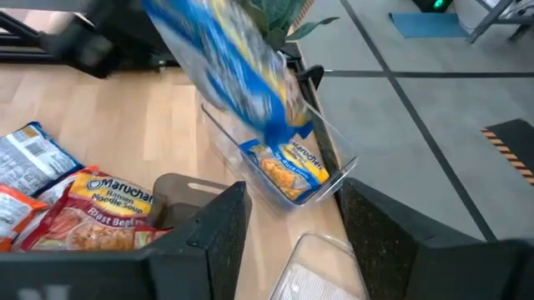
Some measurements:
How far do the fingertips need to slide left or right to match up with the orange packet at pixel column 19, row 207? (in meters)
left: 0.33
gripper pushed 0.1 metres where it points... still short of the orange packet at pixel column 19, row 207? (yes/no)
Yes.
